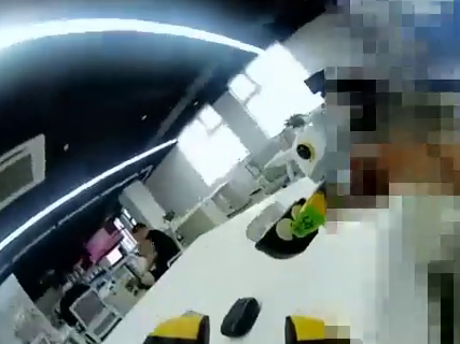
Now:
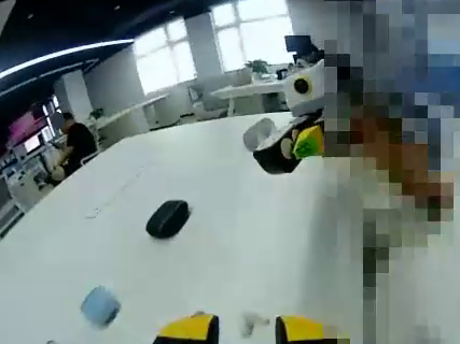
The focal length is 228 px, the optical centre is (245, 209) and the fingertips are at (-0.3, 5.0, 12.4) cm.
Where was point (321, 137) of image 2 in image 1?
[323, 203]
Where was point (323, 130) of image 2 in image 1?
[327, 193]
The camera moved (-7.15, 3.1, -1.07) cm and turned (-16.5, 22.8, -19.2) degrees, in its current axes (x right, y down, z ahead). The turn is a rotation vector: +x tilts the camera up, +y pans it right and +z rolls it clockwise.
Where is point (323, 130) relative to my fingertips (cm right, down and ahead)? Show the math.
In image 1: (327, 193)
Lens distortion: large, but it has little effect on this depth
Without the rotation = (327, 193) rotated by (16.5, -22.8, 19.2) degrees = (247, 141)
Parallax in x = 247 - 323 = -76 px
Pixels from centre = 247 - 245 = 2 px
Depth = (focal length * move right - pixels from centre * move ahead) / parallax = (228 * (-7.15) - 2 * (-1.07)) / (-76) = (-1630.2 - (-2.14)) / (-76) = -1628.06 / (-76) = 21.4 cm
Right of the camera: about 8.0 cm
Down from the camera: about -8.1 cm
From the fingertips = (right, down, depth) - fingertips = (8.0, -8.1, 21.4) - (-0.3, 5.0, 12.4) = (8.3, -13.1, 9.0) cm
Would the fingertips close on that exact spot? no
